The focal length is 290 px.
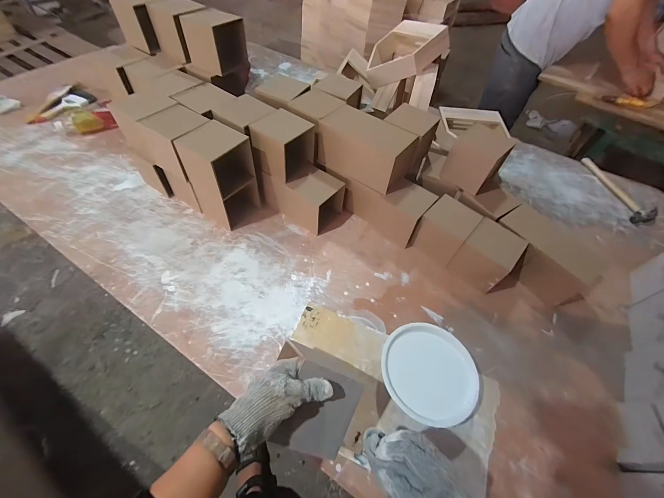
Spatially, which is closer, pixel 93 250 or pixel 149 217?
pixel 93 250

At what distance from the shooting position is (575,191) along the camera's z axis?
0.946 meters

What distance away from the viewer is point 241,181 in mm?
672

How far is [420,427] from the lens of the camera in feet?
1.692

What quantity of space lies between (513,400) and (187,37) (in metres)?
1.118

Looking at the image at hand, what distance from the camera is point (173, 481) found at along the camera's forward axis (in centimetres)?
27.9

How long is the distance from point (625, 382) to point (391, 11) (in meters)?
1.599

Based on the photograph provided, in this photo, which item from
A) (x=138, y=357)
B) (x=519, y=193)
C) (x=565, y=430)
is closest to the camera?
(x=565, y=430)

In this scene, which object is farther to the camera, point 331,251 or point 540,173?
point 540,173

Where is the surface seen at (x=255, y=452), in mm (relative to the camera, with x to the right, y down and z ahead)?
(-272, 720, 1015)

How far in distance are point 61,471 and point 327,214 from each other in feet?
4.142

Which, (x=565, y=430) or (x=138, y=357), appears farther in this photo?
(x=138, y=357)

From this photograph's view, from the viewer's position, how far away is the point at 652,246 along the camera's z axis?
0.787 m

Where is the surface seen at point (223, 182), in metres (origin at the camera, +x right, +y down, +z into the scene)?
(-0.238, -0.147, 0.627)

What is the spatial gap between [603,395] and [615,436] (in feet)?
0.239

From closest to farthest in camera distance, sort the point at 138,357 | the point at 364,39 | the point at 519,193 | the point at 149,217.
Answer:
the point at 149,217, the point at 519,193, the point at 138,357, the point at 364,39

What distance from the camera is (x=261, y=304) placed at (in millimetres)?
630

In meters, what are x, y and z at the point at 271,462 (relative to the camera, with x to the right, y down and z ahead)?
(-0.212, 0.752, 1.010)

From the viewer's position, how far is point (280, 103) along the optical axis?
29.20 inches

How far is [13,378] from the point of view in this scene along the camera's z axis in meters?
1.125

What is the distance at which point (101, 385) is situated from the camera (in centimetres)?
115.1

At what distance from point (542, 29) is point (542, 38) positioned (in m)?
0.036

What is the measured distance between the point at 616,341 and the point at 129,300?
1057mm
